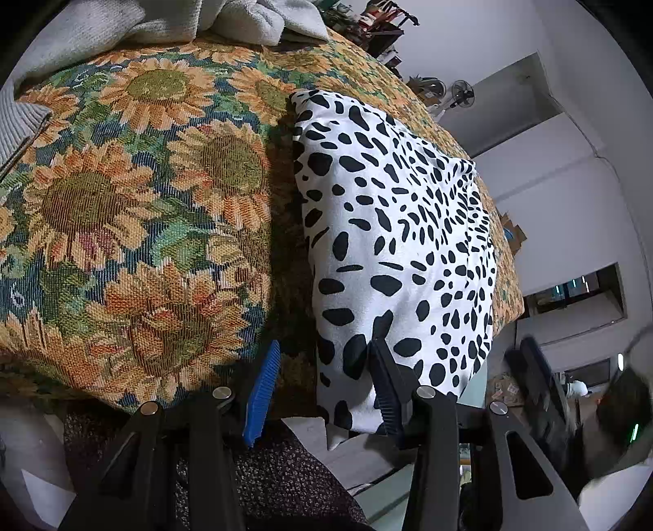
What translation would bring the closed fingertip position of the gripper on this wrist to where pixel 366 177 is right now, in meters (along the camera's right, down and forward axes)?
(0.024, -0.092, 0.001)

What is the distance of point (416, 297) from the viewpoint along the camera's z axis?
0.130 m

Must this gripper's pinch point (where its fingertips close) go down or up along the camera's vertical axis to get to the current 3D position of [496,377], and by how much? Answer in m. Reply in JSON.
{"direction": "down", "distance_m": 0.936}

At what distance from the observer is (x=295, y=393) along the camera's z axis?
119 millimetres

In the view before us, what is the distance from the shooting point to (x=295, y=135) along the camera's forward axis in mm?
139

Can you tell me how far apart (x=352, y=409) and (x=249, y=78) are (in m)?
0.235

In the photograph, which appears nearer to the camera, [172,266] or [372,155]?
[172,266]

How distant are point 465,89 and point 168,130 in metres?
3.592

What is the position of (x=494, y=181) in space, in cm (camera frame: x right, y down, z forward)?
(258.5, -146.8, 293.2)

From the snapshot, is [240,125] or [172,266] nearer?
[172,266]

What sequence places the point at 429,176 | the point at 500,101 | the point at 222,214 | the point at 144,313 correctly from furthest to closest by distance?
1. the point at 500,101
2. the point at 429,176
3. the point at 222,214
4. the point at 144,313

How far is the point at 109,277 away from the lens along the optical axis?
7.3 cm

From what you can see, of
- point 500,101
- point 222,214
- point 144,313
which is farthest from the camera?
point 500,101

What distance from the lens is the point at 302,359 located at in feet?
0.410

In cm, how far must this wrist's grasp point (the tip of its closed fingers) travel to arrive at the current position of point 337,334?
2.7

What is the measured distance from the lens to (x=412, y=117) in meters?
0.351

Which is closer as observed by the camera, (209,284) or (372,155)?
(209,284)

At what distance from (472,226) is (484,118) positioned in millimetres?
4028

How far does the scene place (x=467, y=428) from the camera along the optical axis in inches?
2.33

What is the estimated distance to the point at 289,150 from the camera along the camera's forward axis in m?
0.150

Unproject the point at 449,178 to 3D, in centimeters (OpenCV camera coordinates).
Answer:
(12.1, -9.7, 20.6)

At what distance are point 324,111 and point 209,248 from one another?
0.118 metres

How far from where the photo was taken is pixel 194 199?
0.105m

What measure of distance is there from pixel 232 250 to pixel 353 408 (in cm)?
9.1

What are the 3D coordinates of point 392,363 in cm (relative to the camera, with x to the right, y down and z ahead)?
(2.6, 3.2, 9.0)

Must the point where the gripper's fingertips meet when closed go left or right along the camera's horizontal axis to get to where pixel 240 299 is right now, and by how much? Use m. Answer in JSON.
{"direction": "left", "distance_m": 0.037}

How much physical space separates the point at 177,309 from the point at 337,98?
0.557ft
